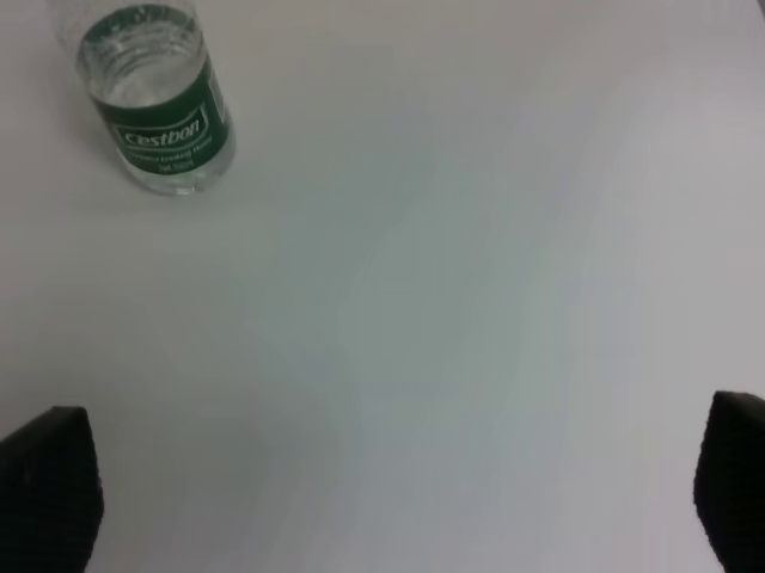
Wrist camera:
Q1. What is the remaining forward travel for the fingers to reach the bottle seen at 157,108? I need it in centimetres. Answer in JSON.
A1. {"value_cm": 21.7}

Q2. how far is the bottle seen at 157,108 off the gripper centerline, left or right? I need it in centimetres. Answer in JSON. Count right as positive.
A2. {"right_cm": -9.2}

